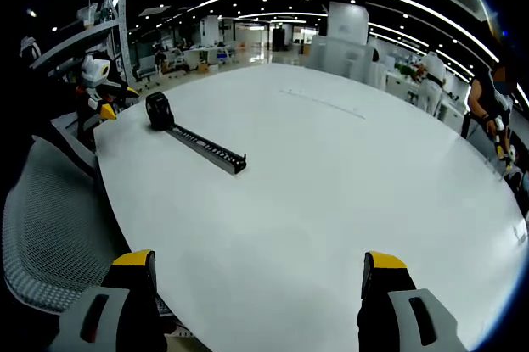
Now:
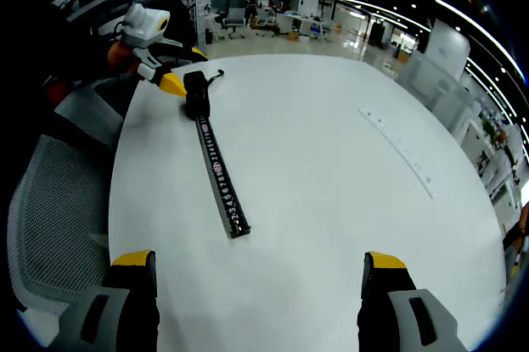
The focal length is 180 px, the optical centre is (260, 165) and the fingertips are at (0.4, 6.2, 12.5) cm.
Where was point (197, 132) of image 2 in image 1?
[171, 136]
